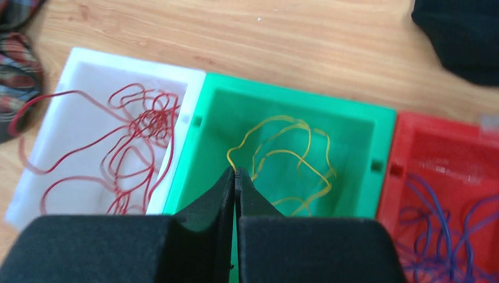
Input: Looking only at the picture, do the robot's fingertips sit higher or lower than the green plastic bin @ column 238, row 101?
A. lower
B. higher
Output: A.
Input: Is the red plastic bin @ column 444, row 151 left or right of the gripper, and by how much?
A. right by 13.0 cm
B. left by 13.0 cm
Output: A.
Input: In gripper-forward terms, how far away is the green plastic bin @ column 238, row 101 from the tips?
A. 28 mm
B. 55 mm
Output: B.
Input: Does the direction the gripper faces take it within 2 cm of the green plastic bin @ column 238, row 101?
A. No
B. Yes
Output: B.
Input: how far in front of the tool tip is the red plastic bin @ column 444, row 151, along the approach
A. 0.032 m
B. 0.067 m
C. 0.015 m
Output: C.
